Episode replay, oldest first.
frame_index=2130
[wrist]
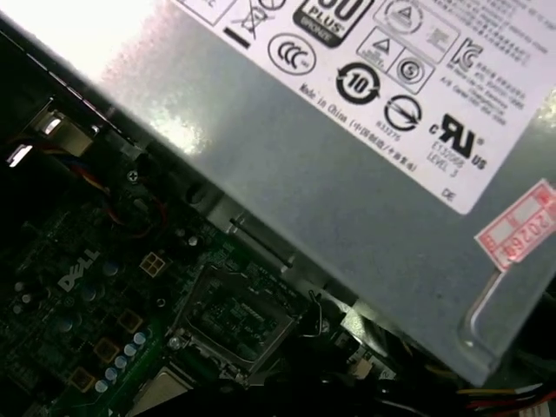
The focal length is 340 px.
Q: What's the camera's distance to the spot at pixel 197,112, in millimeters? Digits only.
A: 52
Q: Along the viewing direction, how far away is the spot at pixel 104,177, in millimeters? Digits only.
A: 190
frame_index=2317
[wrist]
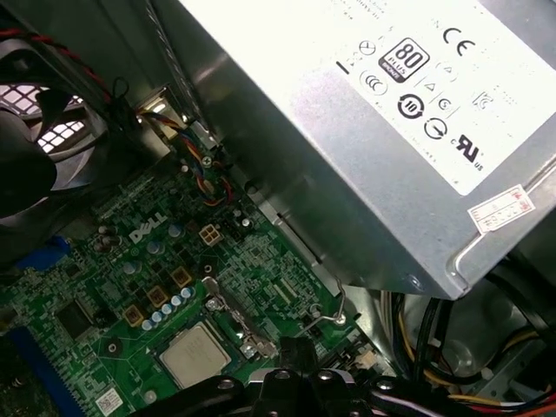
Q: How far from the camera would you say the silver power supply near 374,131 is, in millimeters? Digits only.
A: 85
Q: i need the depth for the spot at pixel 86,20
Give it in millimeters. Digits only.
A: 133
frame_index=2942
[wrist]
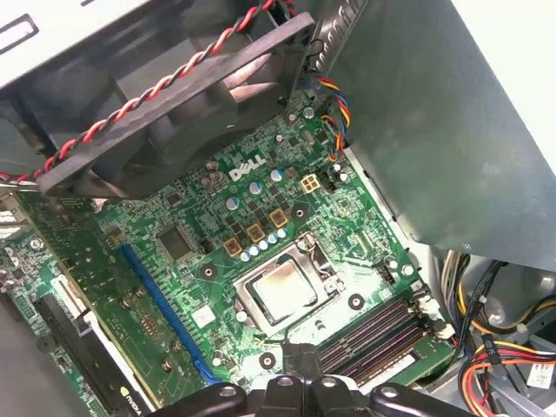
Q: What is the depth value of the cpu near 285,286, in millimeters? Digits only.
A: 238
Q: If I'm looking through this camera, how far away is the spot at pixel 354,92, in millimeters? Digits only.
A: 198
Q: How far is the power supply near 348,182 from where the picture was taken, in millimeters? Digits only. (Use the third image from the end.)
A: 51
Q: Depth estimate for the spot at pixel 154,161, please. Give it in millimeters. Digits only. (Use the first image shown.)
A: 196
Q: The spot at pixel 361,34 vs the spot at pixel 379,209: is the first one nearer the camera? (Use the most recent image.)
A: Yes
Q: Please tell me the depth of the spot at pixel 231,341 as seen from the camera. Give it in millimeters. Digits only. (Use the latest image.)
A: 241
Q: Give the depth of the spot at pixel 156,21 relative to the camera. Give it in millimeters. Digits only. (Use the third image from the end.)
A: 53
